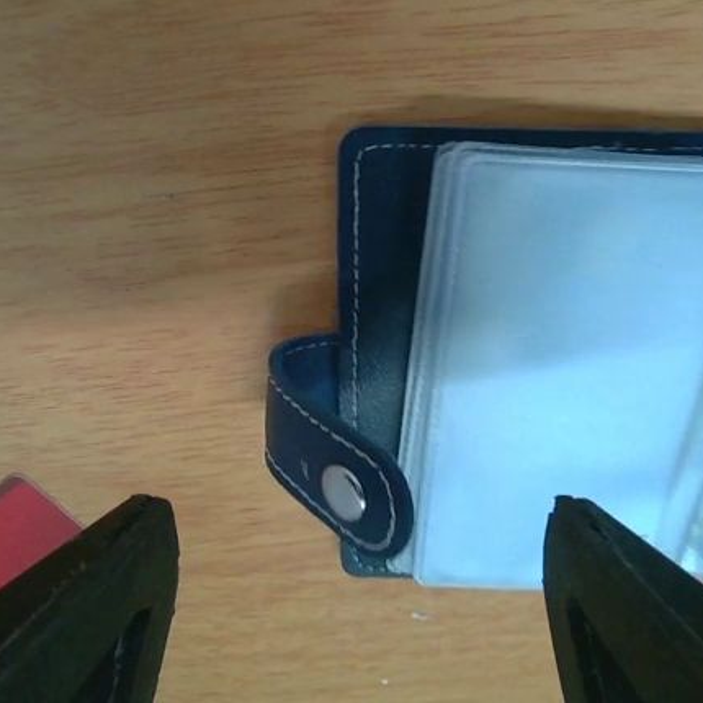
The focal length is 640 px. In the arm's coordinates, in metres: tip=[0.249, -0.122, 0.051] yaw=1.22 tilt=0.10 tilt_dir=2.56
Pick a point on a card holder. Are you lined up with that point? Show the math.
Card holder: pixel (358, 393)
Spot straight below the gripper: (359, 503)
Gap right in the picture: about 0.000 m
Gap up in the picture: about 0.002 m
Picture right, in the arm's axes = (cos(yaw), sin(yaw)) = (cos(1.22), sin(1.22)) = (0.344, 0.939)
Picture up, in the arm's axes = (-sin(yaw), cos(yaw)) = (-0.939, 0.344)
Move = gap right * picture right + gap up * picture up = 0.000 * (0.344, 0.939) + 0.002 * (-0.939, 0.344) = (-0.002, 0.001) m
New position = tip + move = (0.249, -0.122) + (-0.002, 0.001) = (0.247, -0.121) m
Distance to move = sqrt((-0.002)^2 + 0.001^2) = 0.002 m
Lined up (within 0.02 m)? 0.002 < 0.02, so yes
